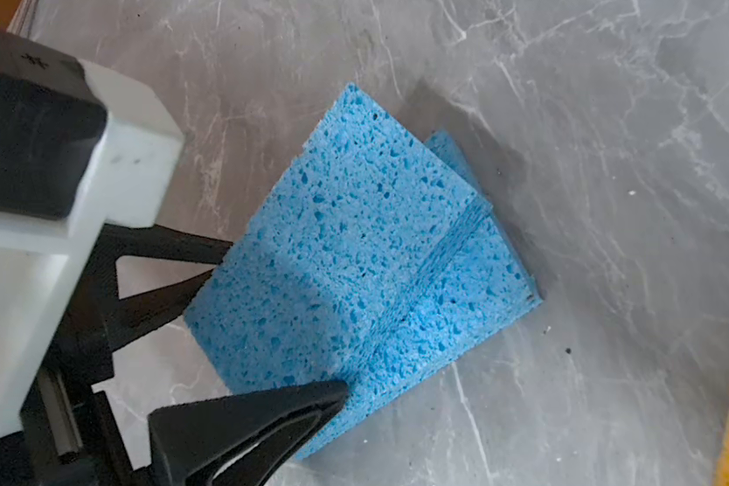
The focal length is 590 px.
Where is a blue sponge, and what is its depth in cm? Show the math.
Pixel: (368, 216)
Opposite edges: (226, 384), (422, 146)
Size in the image = sqrt((422 - 226)**2 + (384 - 146)**2) = 308 px
True size ~ 11.8 cm
Distance from the camera = focal length * true size / size in the image = 590 * 11.8 / 308 = 22.6 cm
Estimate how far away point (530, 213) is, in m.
0.220
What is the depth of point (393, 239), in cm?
21.3
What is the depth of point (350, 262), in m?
0.221
